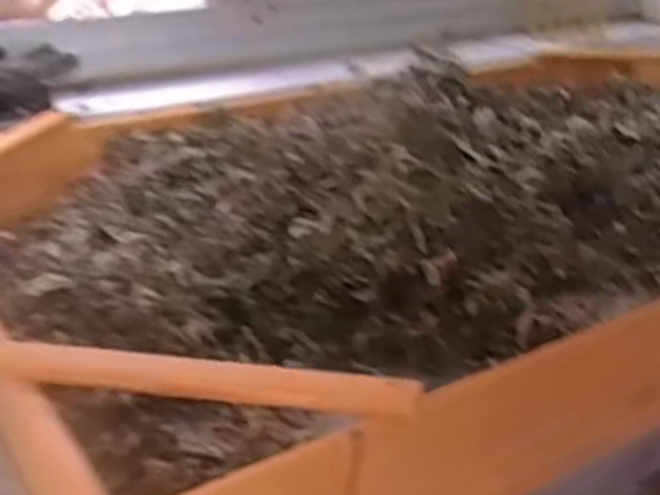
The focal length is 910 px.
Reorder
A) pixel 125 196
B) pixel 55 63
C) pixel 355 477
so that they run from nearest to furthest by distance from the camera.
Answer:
pixel 355 477
pixel 125 196
pixel 55 63

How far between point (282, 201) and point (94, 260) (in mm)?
129

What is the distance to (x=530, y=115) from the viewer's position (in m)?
0.922

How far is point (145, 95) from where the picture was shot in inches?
35.13

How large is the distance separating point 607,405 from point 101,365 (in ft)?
0.866

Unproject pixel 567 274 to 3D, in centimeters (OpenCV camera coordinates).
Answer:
(17.7, 2.0, 66.0)

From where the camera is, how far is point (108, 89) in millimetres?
880

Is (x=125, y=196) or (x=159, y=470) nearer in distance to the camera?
(x=159, y=470)

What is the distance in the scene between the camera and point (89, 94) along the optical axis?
0.876 m

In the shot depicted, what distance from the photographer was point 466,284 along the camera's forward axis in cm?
63.0

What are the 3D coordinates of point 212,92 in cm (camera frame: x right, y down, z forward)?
(-11.1, -15.0, 93.0)

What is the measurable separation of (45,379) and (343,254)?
22.4 cm

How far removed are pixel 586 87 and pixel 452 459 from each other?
26.75 inches

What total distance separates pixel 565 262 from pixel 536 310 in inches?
3.44

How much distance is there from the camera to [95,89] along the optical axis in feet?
2.881

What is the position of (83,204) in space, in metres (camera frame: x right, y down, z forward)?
(-0.185, -0.031, 0.732)

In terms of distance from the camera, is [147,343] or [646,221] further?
[646,221]

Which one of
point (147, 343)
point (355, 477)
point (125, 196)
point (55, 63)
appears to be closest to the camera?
point (355, 477)

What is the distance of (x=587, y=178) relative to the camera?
768mm

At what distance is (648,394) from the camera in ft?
1.643

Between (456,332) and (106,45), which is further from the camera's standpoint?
(106,45)

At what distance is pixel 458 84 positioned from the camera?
903 mm

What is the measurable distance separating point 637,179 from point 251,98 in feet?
1.275
